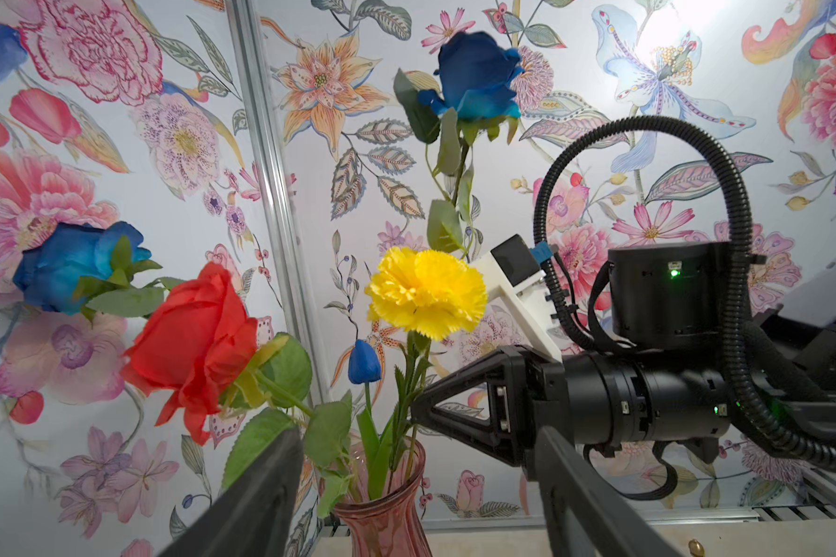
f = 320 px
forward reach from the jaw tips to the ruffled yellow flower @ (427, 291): 94 millimeters
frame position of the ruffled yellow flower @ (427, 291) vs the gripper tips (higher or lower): higher
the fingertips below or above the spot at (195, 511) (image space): above
